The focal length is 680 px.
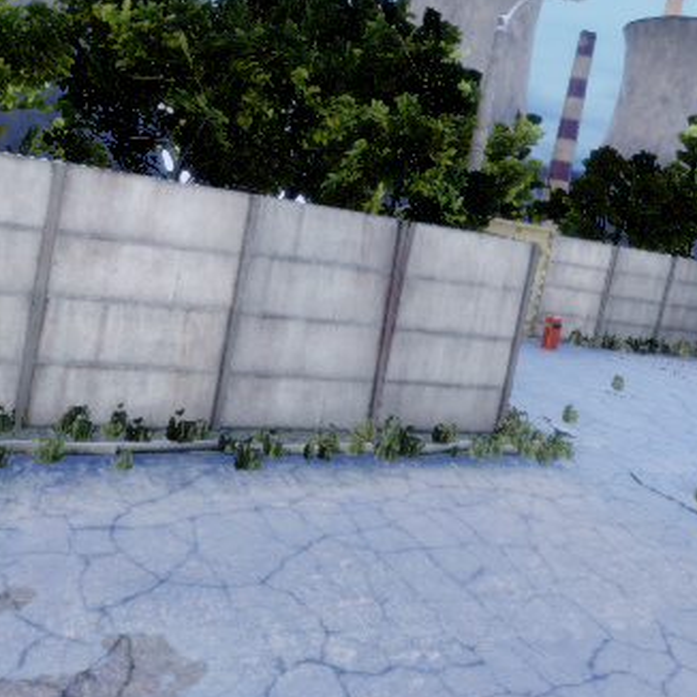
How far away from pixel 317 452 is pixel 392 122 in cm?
669

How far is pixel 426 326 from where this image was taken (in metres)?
12.2

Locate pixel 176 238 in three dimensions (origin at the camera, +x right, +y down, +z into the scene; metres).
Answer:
(-2.53, -1.69, 10.06)

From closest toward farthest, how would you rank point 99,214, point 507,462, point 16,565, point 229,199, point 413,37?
1. point 16,565
2. point 99,214
3. point 229,199
4. point 507,462
5. point 413,37

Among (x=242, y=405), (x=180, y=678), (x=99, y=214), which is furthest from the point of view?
(x=242, y=405)

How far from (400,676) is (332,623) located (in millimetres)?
863

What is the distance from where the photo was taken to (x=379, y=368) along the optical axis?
12130mm

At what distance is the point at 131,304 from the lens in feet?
33.2

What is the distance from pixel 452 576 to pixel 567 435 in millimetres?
6506

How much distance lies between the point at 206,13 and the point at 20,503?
899 cm

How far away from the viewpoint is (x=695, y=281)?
87.4 ft

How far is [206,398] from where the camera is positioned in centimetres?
1102

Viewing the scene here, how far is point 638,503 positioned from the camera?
11.5 meters

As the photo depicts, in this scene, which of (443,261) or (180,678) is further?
(443,261)

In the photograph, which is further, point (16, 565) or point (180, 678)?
point (16, 565)

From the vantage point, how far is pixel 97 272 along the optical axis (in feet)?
32.1

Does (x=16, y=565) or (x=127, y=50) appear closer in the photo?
(x=16, y=565)

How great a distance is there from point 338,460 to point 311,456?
18.6 inches

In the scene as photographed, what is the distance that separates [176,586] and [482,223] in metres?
10.3

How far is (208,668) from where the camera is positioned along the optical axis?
20.9ft

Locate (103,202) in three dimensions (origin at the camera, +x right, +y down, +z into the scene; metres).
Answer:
(-3.43, -2.11, 9.52)

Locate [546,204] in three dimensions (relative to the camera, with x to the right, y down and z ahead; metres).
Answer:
(8.95, -6.62, 29.88)

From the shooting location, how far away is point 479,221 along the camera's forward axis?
14.9 m
